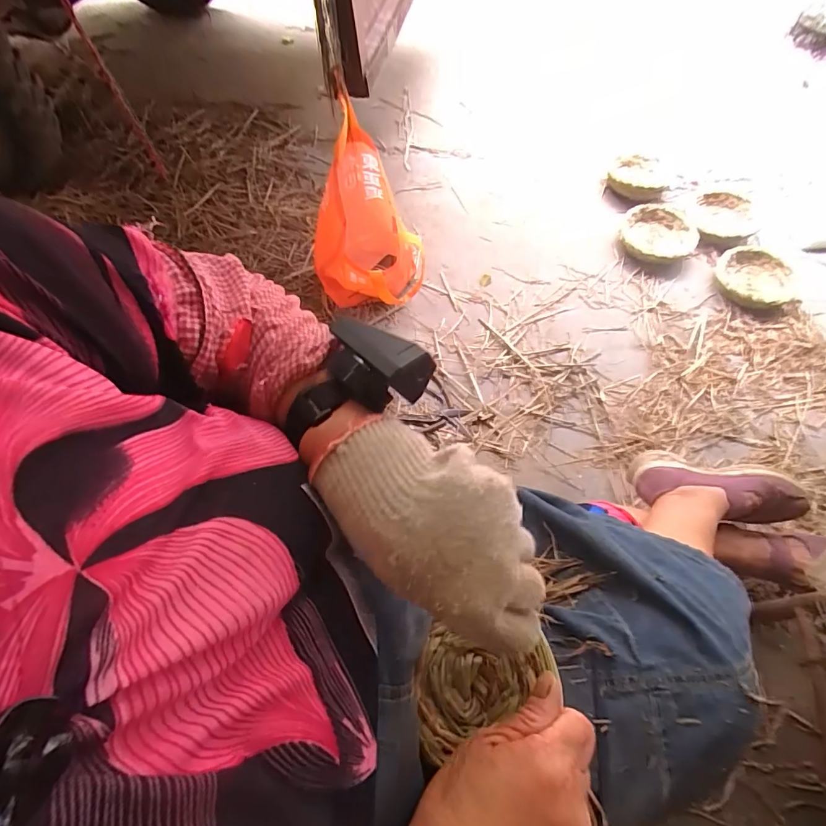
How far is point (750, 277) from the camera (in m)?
1.081
